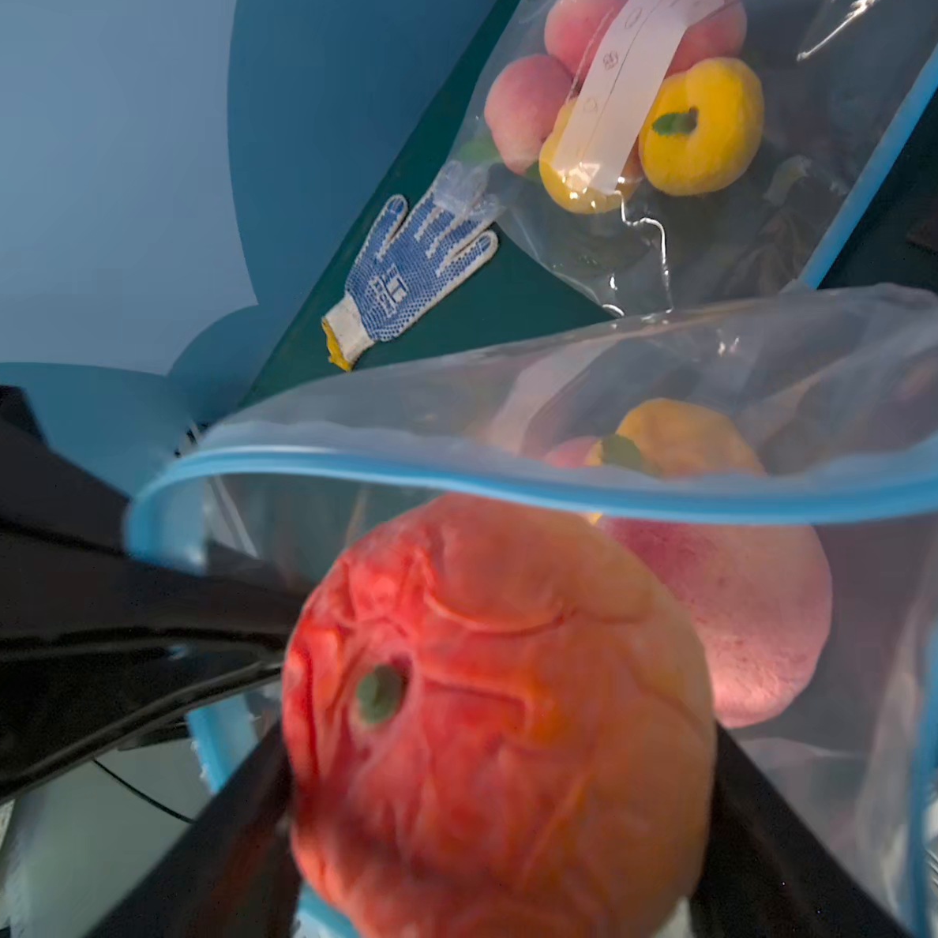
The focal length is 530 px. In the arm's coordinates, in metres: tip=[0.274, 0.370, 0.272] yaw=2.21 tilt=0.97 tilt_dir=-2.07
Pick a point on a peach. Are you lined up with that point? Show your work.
Peach: pixel (497, 646)
Spot straight below the gripper: (479, 740)
Error right in the picture ≈ 0.019 m
Error up in the picture ≈ 0.014 m
Picture right, in the arm's axes = (cos(yaw), sin(yaw)) = (cos(2.21), sin(2.21)) = (-0.597, 0.803)
Picture up, in the arm's axes = (-sin(yaw), cos(yaw)) = (-0.803, -0.597)
Move = error right · picture right + error up · picture up = 0.019 · (-0.597, 0.803) + 0.014 · (-0.803, -0.597) = (-0.023, 0.007) m
Goal = tip + move = (0.274, 0.370) + (-0.023, 0.007) = (0.251, 0.377) m
Distance to move = √((-0.023)² + 0.007²) = 0.024 m
Lined up (within 0.02 m)? 0.024 ≥ 0.02, so no
